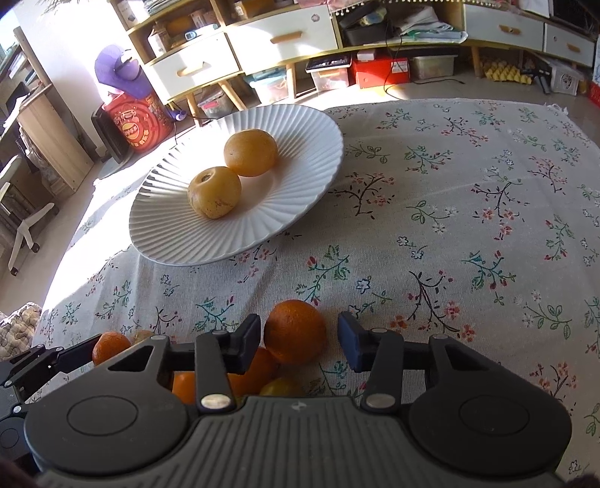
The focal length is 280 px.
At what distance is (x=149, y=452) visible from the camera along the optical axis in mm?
34

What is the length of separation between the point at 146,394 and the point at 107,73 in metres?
1.339

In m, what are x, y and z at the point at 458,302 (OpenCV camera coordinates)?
(0.099, 0.029, 0.150)

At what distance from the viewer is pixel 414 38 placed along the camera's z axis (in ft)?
2.412

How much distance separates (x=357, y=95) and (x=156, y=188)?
95.3 cm

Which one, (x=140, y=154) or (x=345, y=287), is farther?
(x=140, y=154)

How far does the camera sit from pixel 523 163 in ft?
0.639

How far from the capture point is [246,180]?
25.8 centimetres

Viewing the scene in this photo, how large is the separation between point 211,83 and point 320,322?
113.6 centimetres

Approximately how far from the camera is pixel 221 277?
0.700 ft

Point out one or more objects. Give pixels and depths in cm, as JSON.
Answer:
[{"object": "floral-cloth tabletop", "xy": [468, 225], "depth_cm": 17.9}, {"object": "ribbed white plate", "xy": [300, 195], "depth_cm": 19.8}]

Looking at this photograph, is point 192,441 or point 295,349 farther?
point 295,349

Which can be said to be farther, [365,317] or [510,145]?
[510,145]

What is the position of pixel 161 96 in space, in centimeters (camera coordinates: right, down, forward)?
(-57.4, -67.1, 94.0)

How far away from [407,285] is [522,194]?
0.145 meters

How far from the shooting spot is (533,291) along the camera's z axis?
0.446 ft

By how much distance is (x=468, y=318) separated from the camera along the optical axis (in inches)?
5.62

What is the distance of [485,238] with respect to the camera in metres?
0.168
